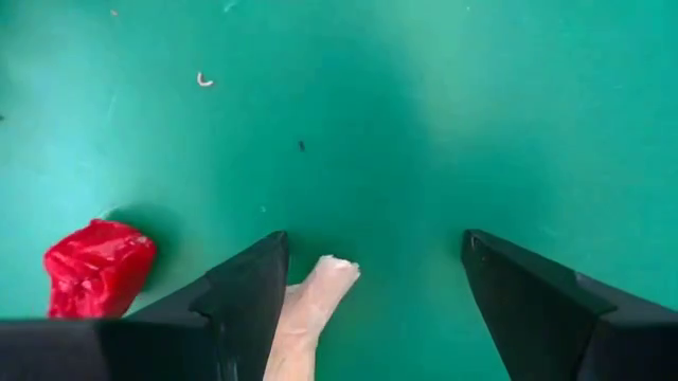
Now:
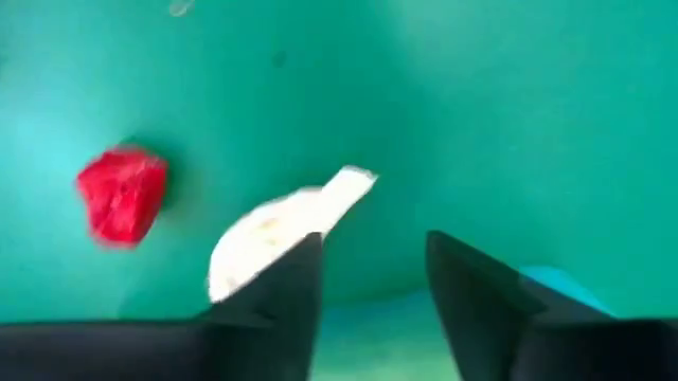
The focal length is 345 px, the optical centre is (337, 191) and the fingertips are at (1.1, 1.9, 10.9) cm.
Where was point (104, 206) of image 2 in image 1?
[73, 285]
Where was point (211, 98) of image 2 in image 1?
[219, 175]
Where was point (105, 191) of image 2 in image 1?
[76, 267]
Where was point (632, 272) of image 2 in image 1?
out of view
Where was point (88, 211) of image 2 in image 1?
[52, 290]
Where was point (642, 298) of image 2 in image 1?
out of view
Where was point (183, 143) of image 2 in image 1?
[179, 218]
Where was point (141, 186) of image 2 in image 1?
[119, 267]
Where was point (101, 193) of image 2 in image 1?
[71, 270]
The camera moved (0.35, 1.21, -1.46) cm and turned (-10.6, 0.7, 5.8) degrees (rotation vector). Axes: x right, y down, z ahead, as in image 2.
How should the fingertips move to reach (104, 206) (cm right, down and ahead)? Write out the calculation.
Match in image 1: (73, 285)
Lens distortion: small
With the camera's turn undone = (73, 285) rotated by (10.6, -0.7, -5.8) degrees = (84, 245)
Disparity in y = 245 - 206 = 39 px
Pixels from centre = 245 - 191 = 54 px
Depth = (focal length * move down - pixels from centre * move ahead) / disparity = (345 * 1.21 - 54 * (-1.46)) / 39 = (417.45 - (-78.84)) / 39 = 496.29 / 39 = 12.7 cm
Right of the camera = (x - centre x) * depth / focal length = (104 - 337) * 12.7 / 345 = -8.6 cm
Down from the camera = (y - centre y) * depth / focal length = (206 - 191) * 12.7 / 345 = 0.6 cm
Offset = (right, down, depth) - fingertips = (-8.6, 0.6, 12.7) - (1.1, 1.9, 10.9) = (-9.7, -1.3, 1.8) cm
If I closed now, would that point be between the fingertips? no
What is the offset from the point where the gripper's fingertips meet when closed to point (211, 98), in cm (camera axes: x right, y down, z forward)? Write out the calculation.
Match in image 1: (219, 175)
Lens distortion: small
With the camera's turn undone = (219, 175) rotated by (10.6, -0.7, -5.8) degrees = (207, 122)
Disparity in y = 122 - 98 = 24 px
Pixels from centre = 122 - 191 = -69 px
Depth = (focal length * move down - pixels from centre * move ahead) / disparity = (345 * 1.21 - (-69) * (-1.46)) / 24 = (417.45 - 100.74) / 24 = 316.71 / 24 = 13.2 cm
Right of the camera = (x - centre x) * depth / focal length = (211 - 337) * 13.2 / 345 = -4.8 cm
Down from the camera = (y - centre y) * depth / focal length = (98 - 191) * 13.2 / 345 = -3.6 cm
Offset = (right, down, depth) - fingertips = (-4.8, -3.6, 13.2) - (1.1, 1.9, 10.9) = (-5.9, -5.5, 2.3) cm
If I closed now, would that point be between the fingertips? no
